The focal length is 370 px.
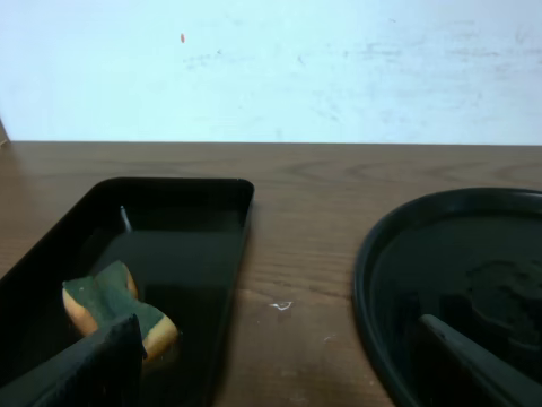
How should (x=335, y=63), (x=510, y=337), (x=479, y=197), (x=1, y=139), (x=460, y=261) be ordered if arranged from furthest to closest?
1. (x=1, y=139)
2. (x=335, y=63)
3. (x=479, y=197)
4. (x=460, y=261)
5. (x=510, y=337)

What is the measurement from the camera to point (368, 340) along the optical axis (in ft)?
0.88

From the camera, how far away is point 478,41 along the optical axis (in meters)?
0.51

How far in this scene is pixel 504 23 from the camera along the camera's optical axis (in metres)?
0.49

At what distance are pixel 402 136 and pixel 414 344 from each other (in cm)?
39.5

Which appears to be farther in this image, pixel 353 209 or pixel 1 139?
pixel 1 139

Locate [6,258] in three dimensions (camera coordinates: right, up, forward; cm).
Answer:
(-27.7, -5.7, 38.3)

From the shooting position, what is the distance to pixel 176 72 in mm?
560

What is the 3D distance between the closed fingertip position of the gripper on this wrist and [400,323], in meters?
0.23

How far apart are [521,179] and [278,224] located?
1.116 feet

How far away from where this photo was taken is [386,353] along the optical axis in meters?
0.26

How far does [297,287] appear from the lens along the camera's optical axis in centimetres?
33.3

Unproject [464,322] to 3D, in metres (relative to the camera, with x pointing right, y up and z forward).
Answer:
(0.155, -0.095, 0.289)

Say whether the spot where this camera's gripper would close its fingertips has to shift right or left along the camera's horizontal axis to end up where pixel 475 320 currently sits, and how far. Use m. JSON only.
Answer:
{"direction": "right", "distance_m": 0.164}

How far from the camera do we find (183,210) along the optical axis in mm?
437

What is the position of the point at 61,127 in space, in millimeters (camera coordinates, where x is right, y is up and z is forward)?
(-357, 130, 627)

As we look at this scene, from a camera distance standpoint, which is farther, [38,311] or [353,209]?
[353,209]

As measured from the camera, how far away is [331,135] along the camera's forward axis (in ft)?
1.96

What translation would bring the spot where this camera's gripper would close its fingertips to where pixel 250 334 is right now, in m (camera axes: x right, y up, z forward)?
(-0.017, -0.070, 0.198)

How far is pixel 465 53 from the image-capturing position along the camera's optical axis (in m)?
0.51

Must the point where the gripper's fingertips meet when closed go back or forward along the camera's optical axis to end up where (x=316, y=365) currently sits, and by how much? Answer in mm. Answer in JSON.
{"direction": "forward", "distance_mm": 171}

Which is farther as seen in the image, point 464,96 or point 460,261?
point 464,96

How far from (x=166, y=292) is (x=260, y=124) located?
13.59 inches

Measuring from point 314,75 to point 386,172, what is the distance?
18.0cm

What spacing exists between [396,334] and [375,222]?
0.16 metres

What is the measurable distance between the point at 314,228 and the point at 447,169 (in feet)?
0.80

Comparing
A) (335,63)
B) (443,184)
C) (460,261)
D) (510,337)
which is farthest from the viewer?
(335,63)
